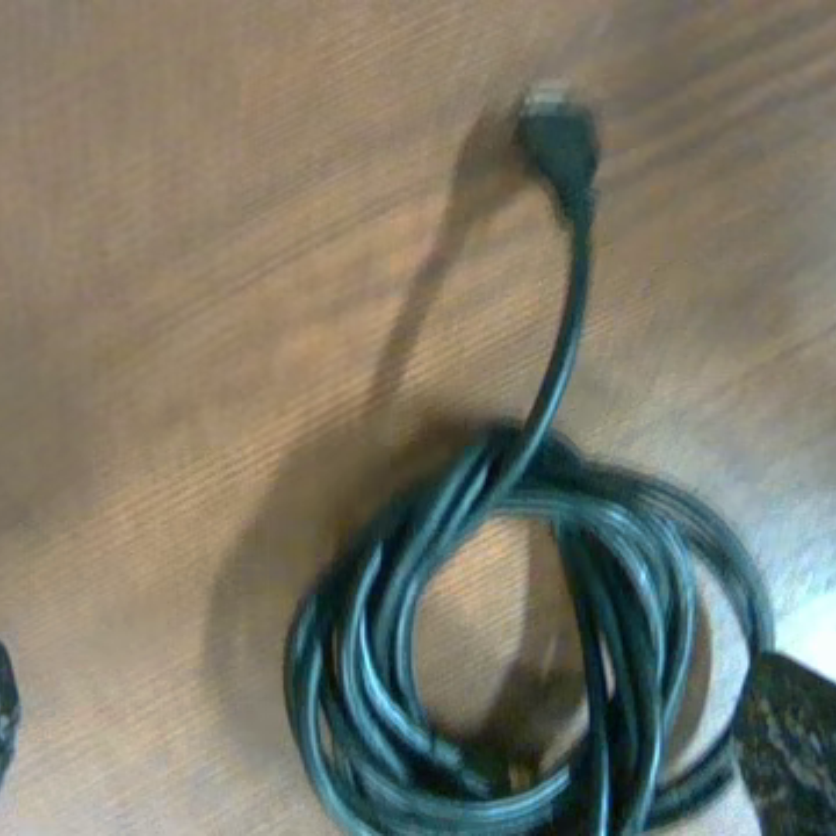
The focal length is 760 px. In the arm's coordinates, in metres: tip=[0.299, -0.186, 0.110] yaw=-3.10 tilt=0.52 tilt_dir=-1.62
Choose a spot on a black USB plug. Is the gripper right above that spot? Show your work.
Black USB plug: at (558, 124)
Where the gripper would land: (367, 571)
Gap right in the picture ≈ 0.056 m
Gap up in the picture ≈ 0.131 m
Picture right, in the arm's axes = (cos(yaw), sin(yaw)) = (cos(-3.10), sin(-3.10)) = (-0.999, -0.042)
Picture up, in the arm's axes = (-sin(yaw), cos(yaw)) = (0.042, -0.999)
Move = gap right × picture right + gap up × picture up = 0.056 × (-0.999, -0.042) + 0.131 × (0.042, -0.999) = (-0.050, -0.133) m
Goal = tip + move = (0.299, -0.186) + (-0.050, -0.133) = (0.249, -0.319) m
Distance to move = √((-0.050)² + (-0.133)²) = 0.142 m
Lined up (within 0.02 m)? 0.142 ≥ 0.02, so no
